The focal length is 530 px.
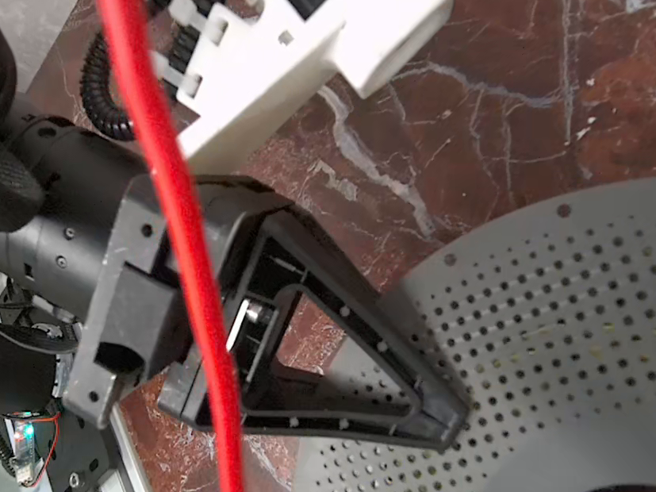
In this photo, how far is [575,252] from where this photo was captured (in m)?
0.178

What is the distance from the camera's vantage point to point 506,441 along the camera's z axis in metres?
0.172

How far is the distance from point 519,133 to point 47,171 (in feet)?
0.668

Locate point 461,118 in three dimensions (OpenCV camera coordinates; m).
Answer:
(0.060, -0.055, 0.283)

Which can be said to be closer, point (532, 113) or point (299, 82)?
point (299, 82)

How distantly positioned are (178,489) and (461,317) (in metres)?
0.223

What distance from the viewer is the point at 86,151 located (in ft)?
0.546

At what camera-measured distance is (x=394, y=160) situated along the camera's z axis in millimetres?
294

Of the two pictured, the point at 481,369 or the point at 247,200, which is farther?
the point at 481,369

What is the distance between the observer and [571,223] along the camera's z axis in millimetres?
181

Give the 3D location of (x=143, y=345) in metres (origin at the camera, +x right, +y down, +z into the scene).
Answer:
(-0.048, 0.024, 0.132)

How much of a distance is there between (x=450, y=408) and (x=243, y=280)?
7.4 cm

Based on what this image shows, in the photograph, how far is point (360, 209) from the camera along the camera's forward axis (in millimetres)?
297

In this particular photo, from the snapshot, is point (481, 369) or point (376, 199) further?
point (376, 199)

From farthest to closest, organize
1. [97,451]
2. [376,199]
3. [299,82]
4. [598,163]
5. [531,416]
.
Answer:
[97,451] → [376,199] → [598,163] → [531,416] → [299,82]

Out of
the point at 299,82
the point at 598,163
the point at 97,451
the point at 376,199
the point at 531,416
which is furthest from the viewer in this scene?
the point at 97,451

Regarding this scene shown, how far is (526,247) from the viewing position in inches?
7.25

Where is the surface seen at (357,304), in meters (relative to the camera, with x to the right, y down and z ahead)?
(0.007, 0.017, 0.164)

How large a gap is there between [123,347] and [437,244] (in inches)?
6.83

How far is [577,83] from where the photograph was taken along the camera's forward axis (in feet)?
0.860

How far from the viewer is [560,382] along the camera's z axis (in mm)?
170

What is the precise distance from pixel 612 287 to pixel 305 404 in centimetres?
9.3
